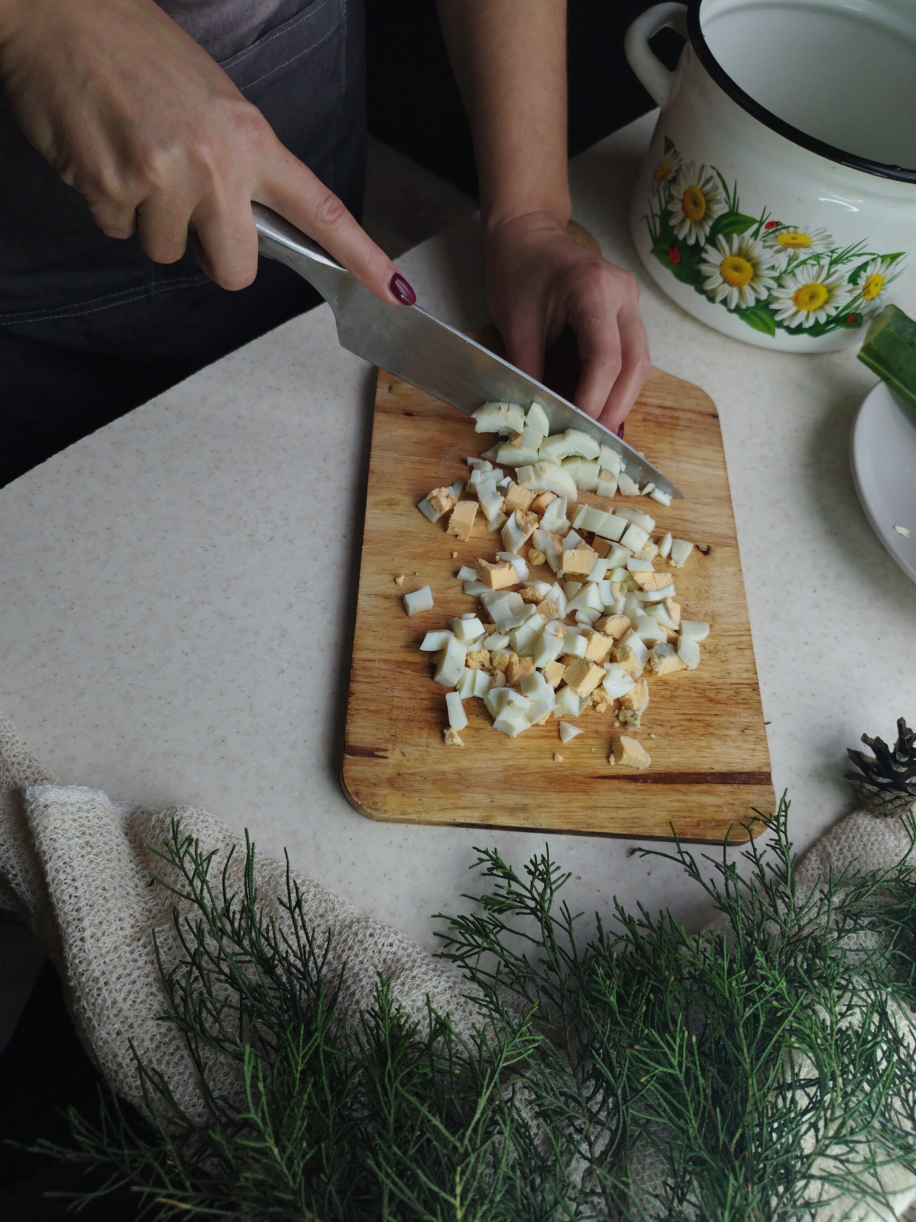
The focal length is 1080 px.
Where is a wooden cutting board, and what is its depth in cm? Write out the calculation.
Pixel: (525, 766)
Opposite edges: (368, 491), (745, 818)
Apparent size = √((745 - 368)² + (818 - 491)²) = 499 px
Real size ≈ 23.7 cm
Distance = focal length × real size / apparent size = 1080 × 23.7 / 499 = 51.3 cm
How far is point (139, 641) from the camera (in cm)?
50.1
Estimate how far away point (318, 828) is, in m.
0.479
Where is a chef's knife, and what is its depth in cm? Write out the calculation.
Pixel: (428, 347)
Opposite edges: (256, 226), (680, 494)
Apparent size = √((680 - 256)² + (494 - 226)²) = 502 px
Real size ≈ 25.3 cm
Distance = focal length × real size / apparent size = 1080 × 25.3 / 502 = 54.4 cm
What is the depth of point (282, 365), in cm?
58.3
